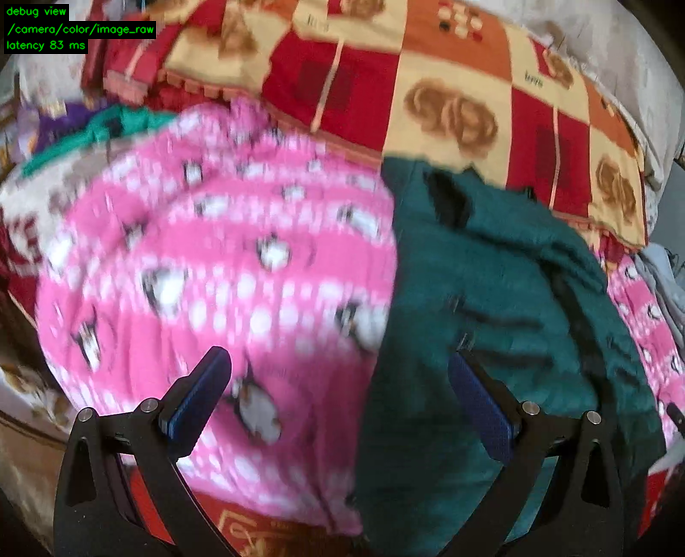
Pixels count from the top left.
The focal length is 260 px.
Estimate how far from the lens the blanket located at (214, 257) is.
Approx. 23.0 centimeters.

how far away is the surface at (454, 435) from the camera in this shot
Approx. 12.4 centimeters.

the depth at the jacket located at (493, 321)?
Approx. 19.2 centimeters.

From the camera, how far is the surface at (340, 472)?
Approx. 14.2 centimeters.

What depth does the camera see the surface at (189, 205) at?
Approx. 29.9 centimeters.

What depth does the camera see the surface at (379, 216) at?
Approx. 32.2 centimeters.

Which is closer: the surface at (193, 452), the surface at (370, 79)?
The surface at (193, 452).

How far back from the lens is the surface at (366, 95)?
Approx. 43.4 centimeters.

